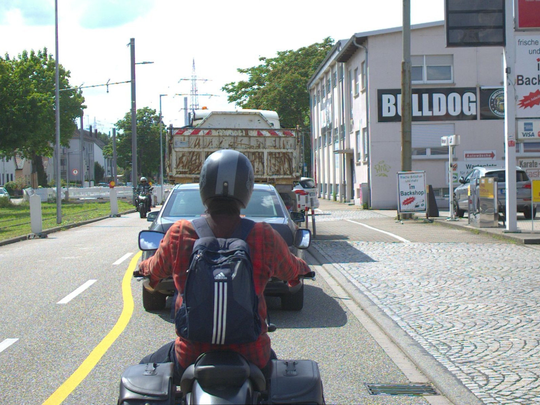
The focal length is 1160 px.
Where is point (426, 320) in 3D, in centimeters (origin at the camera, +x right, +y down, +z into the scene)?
(164, 123, 1218)

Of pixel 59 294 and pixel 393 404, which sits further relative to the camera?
pixel 59 294

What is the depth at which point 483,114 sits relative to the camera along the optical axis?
49.6 meters

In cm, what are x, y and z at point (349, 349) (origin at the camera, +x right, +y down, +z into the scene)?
(72, 133, 1058)

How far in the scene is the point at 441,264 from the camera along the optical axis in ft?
62.9

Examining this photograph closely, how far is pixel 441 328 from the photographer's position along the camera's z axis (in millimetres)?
11496

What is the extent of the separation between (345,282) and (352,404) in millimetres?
9077

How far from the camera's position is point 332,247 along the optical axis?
24.5 meters

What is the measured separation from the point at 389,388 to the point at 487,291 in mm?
6443

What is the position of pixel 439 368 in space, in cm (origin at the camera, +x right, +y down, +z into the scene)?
(136, 132, 928)

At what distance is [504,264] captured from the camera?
718 inches

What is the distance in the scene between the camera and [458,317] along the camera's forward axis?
1234 cm

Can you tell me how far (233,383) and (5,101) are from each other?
7086cm

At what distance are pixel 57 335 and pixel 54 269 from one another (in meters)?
8.23

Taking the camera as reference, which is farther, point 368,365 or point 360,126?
point 360,126

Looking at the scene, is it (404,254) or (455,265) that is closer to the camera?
(455,265)

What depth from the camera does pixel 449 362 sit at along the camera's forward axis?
949 cm

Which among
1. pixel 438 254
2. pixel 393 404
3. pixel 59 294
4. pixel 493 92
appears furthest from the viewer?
pixel 493 92

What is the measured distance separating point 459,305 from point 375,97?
38.9 m

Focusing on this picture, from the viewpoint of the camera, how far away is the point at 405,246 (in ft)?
77.6

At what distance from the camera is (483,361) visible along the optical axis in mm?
9508

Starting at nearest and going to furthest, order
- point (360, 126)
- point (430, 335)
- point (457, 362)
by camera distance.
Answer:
point (457, 362)
point (430, 335)
point (360, 126)

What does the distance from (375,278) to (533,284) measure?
101 inches
